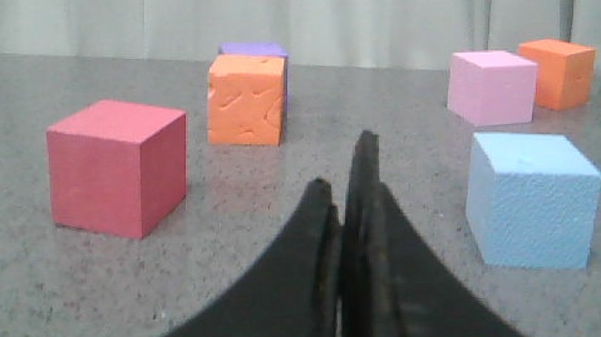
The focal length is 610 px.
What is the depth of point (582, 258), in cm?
35.7
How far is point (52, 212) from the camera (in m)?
0.393
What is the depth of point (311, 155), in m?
0.500
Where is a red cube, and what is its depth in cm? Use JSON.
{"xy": [117, 153], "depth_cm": 35.4}
